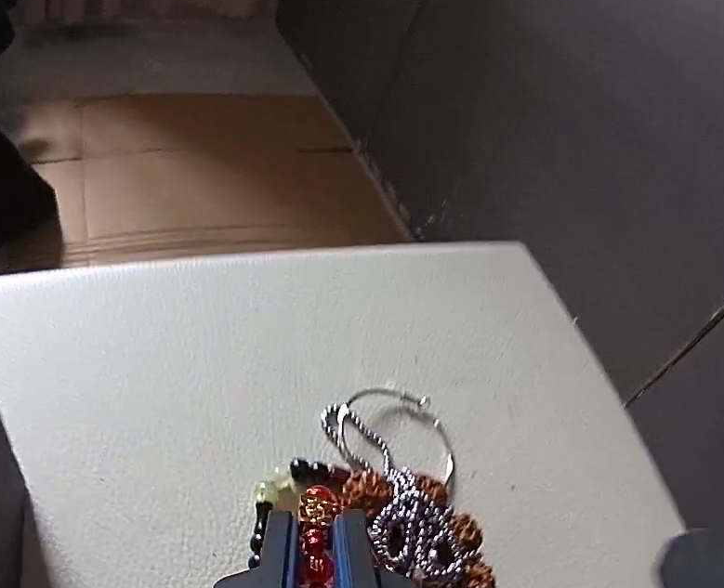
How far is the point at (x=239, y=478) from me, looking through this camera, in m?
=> 0.186 metres or so.
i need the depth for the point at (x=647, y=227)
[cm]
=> Estimated at 60.6 centimetres.
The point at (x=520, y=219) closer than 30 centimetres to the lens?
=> no
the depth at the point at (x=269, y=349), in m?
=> Roughly 0.227 metres from the viewpoint.
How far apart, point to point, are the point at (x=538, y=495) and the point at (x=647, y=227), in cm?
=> Estimated: 49.4 centimetres.
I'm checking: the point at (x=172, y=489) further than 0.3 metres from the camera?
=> no
